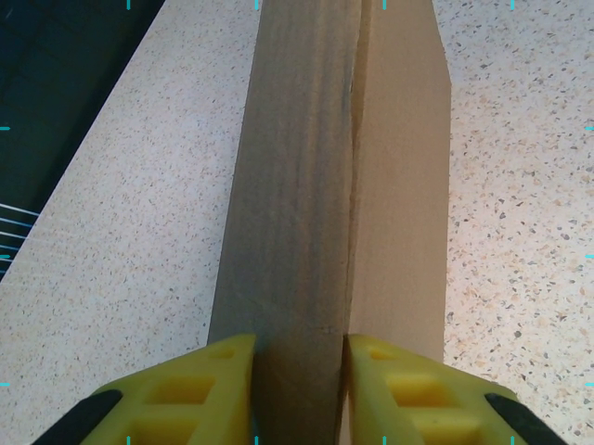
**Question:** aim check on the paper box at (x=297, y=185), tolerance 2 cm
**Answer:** no

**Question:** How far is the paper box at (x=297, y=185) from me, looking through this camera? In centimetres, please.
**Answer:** 10.0 cm

